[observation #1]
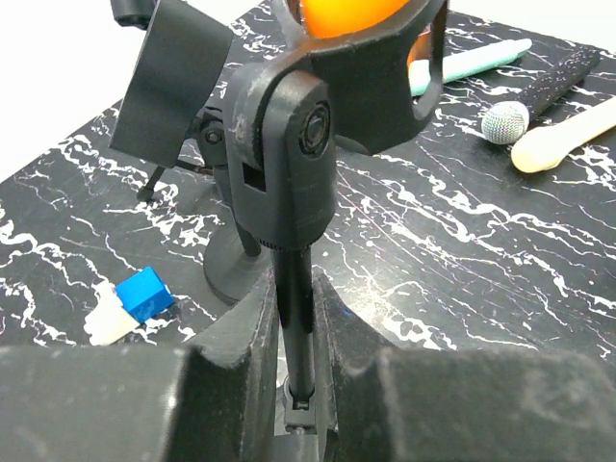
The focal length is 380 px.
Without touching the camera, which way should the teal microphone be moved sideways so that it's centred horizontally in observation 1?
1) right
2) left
2) left

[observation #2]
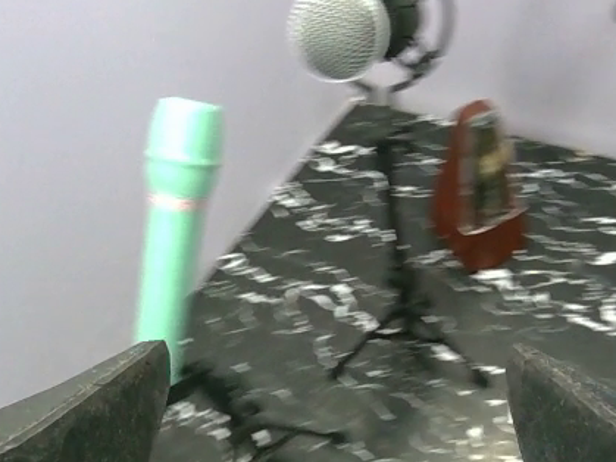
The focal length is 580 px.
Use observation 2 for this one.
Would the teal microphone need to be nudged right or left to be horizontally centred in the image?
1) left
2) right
2) right

